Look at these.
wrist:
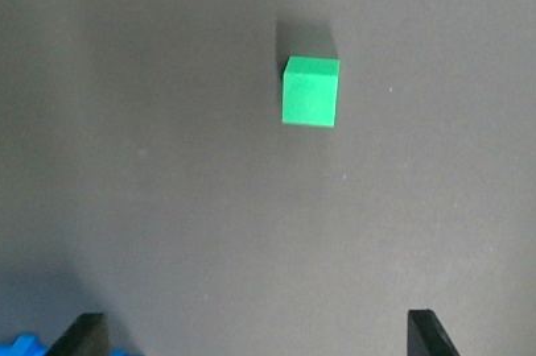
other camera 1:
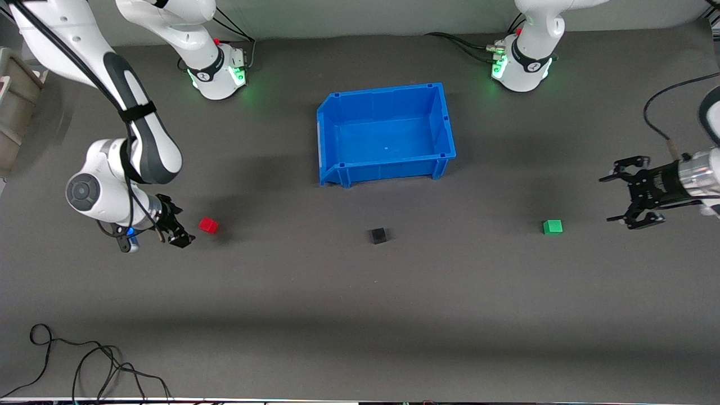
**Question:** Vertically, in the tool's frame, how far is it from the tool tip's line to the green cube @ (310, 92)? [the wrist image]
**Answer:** Up: 9 cm.

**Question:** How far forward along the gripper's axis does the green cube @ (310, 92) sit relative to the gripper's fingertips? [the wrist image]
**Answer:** About 18 cm.

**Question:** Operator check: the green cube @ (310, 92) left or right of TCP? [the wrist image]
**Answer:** Right.

